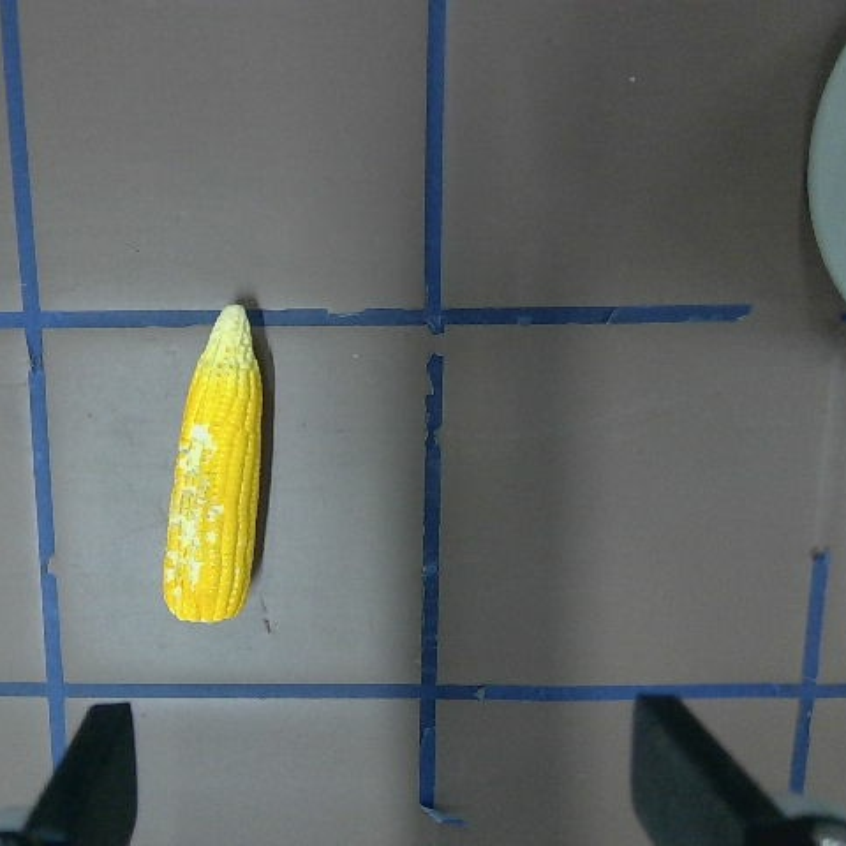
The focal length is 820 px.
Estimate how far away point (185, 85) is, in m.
0.457
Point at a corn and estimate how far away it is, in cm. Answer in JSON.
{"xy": [212, 515], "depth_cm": 46.8}
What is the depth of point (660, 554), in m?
0.499
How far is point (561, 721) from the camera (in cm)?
52.1
